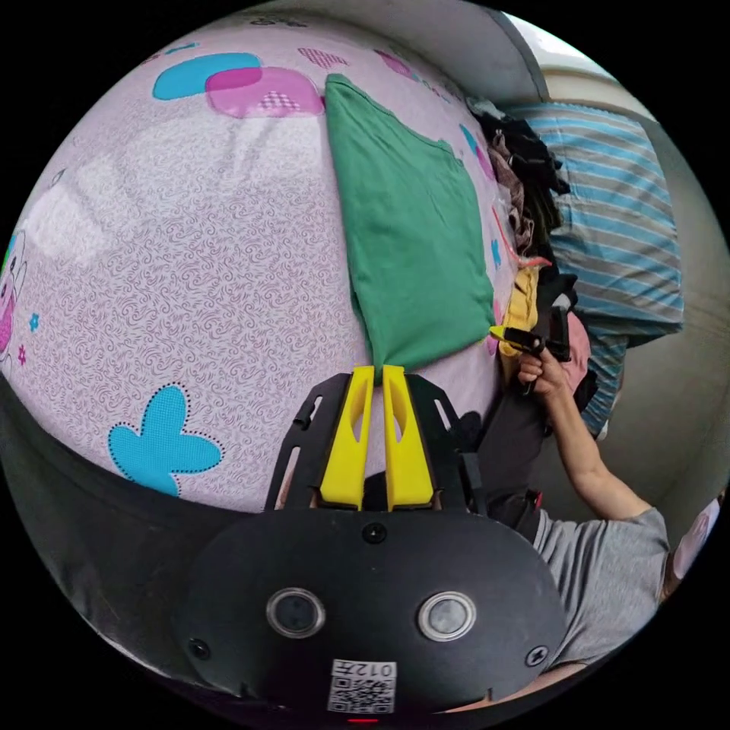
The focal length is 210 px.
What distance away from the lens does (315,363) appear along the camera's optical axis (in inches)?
7.70

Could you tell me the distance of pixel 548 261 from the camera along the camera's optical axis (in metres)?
0.603

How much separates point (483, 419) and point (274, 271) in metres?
0.572

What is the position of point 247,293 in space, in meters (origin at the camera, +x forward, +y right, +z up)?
(0.147, -0.097, 0.062)

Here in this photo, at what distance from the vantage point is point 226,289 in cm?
13.6

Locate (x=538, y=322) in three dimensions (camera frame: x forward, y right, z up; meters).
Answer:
(0.593, 0.590, 0.169)

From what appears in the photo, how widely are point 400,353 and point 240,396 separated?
0.172 meters

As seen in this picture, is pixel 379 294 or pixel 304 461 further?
pixel 379 294

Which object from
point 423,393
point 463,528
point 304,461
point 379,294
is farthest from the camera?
point 379,294

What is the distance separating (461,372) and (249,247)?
0.386m

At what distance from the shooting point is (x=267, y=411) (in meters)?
0.171

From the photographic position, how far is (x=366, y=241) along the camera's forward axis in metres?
0.200

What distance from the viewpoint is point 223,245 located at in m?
0.126

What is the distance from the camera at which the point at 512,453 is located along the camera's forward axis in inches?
16.06

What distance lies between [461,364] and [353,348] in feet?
0.823

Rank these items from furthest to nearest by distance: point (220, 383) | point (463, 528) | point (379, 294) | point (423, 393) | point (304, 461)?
1. point (379, 294)
2. point (220, 383)
3. point (423, 393)
4. point (304, 461)
5. point (463, 528)

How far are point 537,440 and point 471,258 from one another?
0.462 m

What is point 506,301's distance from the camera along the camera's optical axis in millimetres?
557

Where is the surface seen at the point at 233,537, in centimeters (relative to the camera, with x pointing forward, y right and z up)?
(4.1, -3.8, -4.6)

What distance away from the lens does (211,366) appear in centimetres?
13.7

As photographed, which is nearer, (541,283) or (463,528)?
(463,528)

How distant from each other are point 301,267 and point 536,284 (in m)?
0.963
